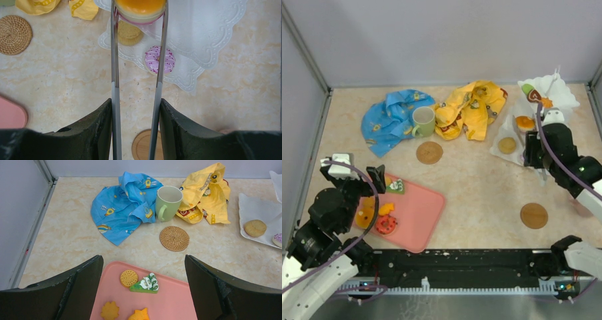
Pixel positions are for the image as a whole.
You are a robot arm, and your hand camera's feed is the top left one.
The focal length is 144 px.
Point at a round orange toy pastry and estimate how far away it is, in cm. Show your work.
Position in the image: (139, 6)
Edges: (119, 12), (163, 12)
Apparent size = 163 - 119 = 44 px
Physical size ≈ 5.0 cm
Distance = focal length * physical size / apparent size = 144 * 5.0 / 44 = 16.4 cm
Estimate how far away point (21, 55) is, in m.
0.353
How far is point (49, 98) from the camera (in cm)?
34.7
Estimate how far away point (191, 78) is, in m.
0.329
